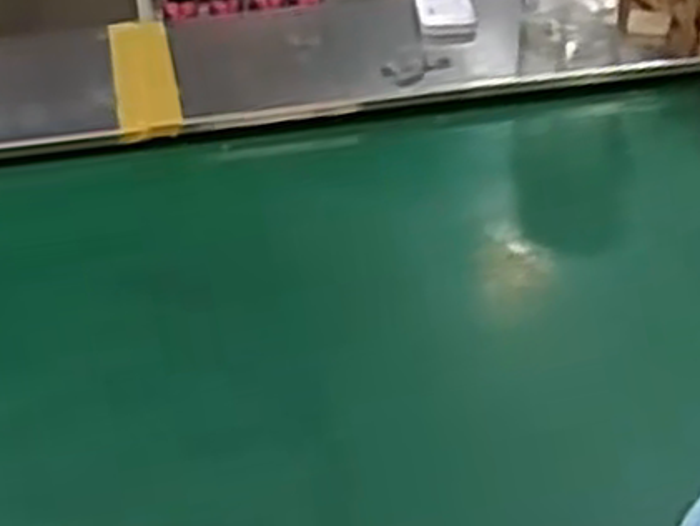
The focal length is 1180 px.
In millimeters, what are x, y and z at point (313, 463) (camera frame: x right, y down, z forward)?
(-24, 132, 770)

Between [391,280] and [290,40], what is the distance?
0.369 metres

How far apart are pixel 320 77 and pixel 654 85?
322 mm

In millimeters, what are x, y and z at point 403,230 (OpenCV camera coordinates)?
(45, -26, 1005)

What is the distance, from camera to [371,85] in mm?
1143

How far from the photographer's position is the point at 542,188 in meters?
1.060

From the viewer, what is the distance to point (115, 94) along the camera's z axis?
112.7 centimetres

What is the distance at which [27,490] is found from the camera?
2.346 ft

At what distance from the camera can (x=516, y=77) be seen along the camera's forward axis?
1165mm

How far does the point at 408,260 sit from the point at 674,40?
0.429 metres

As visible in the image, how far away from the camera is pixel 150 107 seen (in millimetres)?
1108

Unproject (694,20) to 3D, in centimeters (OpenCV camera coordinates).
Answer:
(34.1, -23.7, 119.0)

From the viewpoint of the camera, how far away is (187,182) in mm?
1064

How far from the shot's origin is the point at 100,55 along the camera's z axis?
1178 millimetres

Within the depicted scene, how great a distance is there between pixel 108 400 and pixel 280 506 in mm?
137

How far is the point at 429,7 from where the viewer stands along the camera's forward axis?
1.225 m

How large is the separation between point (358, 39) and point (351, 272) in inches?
13.29

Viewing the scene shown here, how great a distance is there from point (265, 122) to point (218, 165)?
0.070 meters
